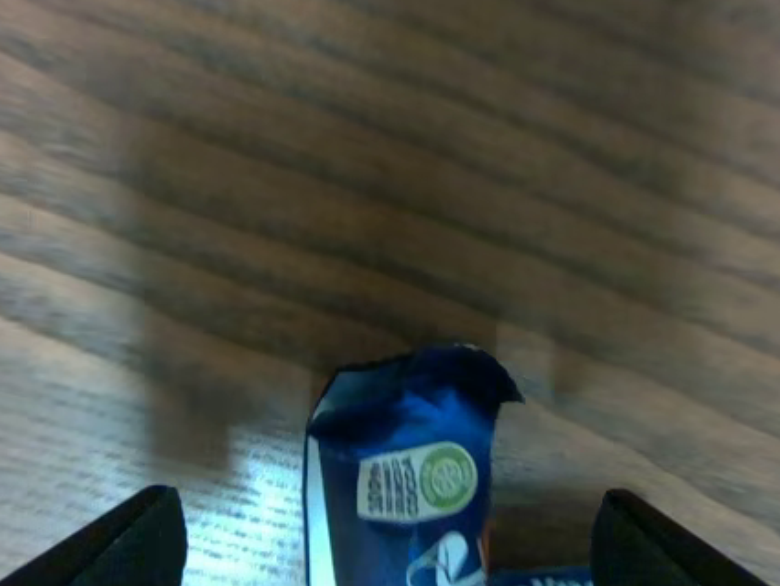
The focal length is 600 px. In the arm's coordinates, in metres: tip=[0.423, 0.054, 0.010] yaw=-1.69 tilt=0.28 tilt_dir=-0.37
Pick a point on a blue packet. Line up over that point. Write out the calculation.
Blue packet: at (405, 411)
Going straight down, the gripper lands at: (377, 520)
Gap right in the image ≈ 0.004 m
Gap up in the image ≈ 0.020 m
Image right, in the arm's axes = (cos(yaw), sin(yaw)) = (cos(-1.69), sin(-1.69)) = (-0.119, -0.993)
Image up, in the arm's axes = (-sin(yaw), cos(yaw)) = (0.993, -0.119)
Move = gap right × image right + gap up × image up = 0.004 × (-0.119, -0.993) + 0.020 × (0.993, -0.119) = (0.019, -0.006) m
Goal = tip + move = (0.423, 0.054) + (0.019, -0.006) = (0.442, 0.048) m
Length of the move = √(0.019² + (-0.006)²) = 0.01992 m
Already lined up (within 0.02 m)? 0.01992 < 0.02, so yes
